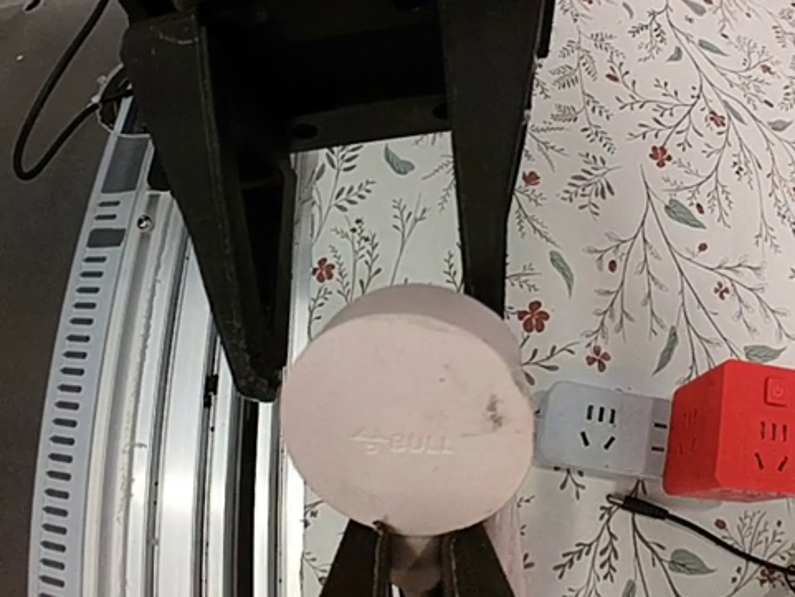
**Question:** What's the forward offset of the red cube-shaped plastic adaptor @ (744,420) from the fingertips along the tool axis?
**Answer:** Roughly 0.089 m ahead of the tips.

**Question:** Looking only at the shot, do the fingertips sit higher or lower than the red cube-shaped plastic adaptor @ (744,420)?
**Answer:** In the shot, the fingertips appear lower than the red cube-shaped plastic adaptor @ (744,420).

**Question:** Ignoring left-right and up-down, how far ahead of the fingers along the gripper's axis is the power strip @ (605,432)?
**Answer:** Still 0.132 m.

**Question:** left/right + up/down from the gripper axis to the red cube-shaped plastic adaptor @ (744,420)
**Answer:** Shift 0.148 m right and 0.079 m down.

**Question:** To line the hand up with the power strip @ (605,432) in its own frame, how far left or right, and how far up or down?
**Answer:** Go 0.101 m right and 0.121 m down.

